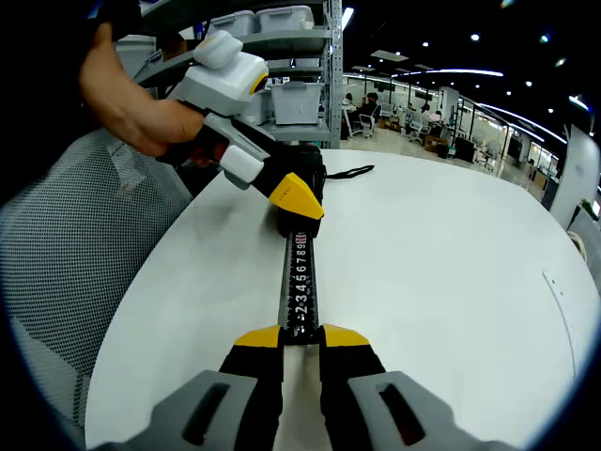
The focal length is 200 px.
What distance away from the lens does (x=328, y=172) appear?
0.353 meters

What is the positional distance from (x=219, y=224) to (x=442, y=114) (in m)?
6.443

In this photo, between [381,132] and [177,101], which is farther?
[381,132]

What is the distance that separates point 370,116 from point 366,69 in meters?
2.695

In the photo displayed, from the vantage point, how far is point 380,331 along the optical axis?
12.6 centimetres

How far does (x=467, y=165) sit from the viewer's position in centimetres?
304.3

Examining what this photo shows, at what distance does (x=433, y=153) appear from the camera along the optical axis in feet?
11.163

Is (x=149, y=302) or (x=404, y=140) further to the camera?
(x=404, y=140)

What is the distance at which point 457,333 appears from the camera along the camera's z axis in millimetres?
112

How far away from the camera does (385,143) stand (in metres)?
3.581

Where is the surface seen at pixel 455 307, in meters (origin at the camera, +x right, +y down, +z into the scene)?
(0.137, 0.067, 0.131)

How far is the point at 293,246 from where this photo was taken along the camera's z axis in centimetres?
17.8

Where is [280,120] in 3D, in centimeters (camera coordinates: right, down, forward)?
(-13.4, -64.1, 100.4)

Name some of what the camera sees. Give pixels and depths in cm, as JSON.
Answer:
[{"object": "black metal tape-measure blade", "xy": [301, 278], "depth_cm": 14.8}]

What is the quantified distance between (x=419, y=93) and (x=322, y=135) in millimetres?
6118

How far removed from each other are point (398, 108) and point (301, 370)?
6.357 m

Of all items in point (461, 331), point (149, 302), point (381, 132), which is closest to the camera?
point (461, 331)

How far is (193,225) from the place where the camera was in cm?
23.1
